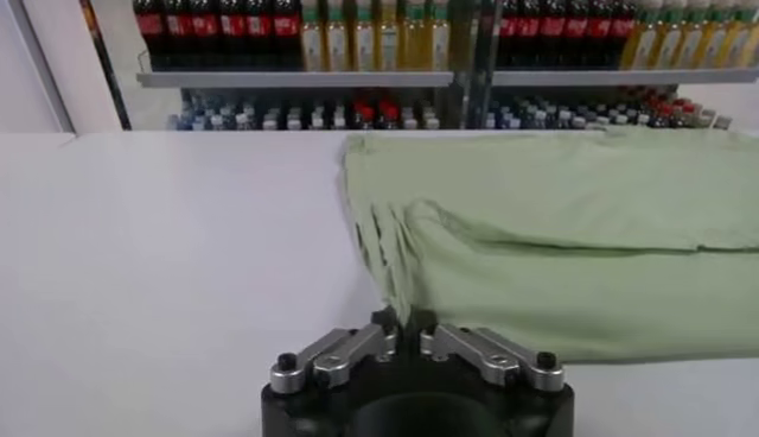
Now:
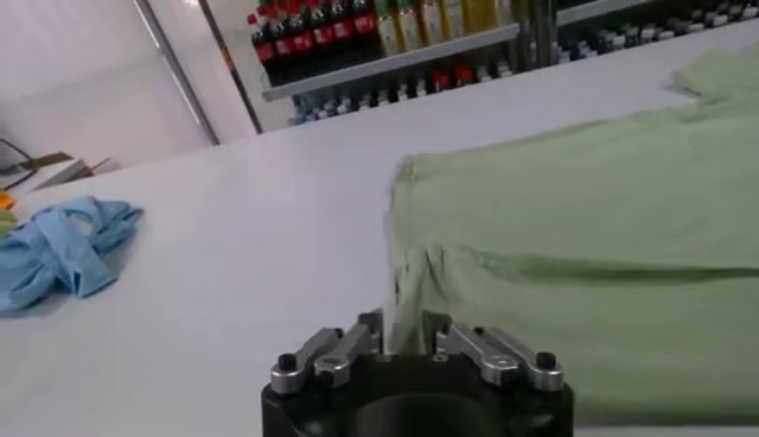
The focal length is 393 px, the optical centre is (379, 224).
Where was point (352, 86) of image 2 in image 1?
[259, 95]
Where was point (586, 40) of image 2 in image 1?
[509, 107]
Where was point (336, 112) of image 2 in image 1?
[234, 120]
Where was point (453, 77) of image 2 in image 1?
[377, 112]
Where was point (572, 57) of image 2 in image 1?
[496, 120]
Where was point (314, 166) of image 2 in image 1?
[174, 207]
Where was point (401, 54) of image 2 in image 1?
[324, 72]
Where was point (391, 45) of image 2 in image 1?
[314, 60]
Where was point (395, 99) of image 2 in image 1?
[308, 121]
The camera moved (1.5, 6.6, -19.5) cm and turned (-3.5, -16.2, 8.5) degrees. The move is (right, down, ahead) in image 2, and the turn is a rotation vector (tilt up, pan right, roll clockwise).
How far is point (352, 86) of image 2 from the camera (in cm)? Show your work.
Match in image 1: (259, 95)
Lens distortion: small
With the camera's turn undone = (259, 95) rotated by (3.5, 16.2, -8.5) degrees = (353, 86)
Disparity in x = 353 - 352 = 1 px, too small to triangulate
Depth by eye ≈ 156.3 cm
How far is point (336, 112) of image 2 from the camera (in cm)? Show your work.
Match in image 1: (234, 120)
Lens distortion: small
With the camera's turn undone = (234, 120) rotated by (3.5, 16.2, -8.5) degrees = (335, 115)
Disparity in y = 115 - 112 = 3 px, too small to triangulate
Depth by eye ≈ 147.3 cm
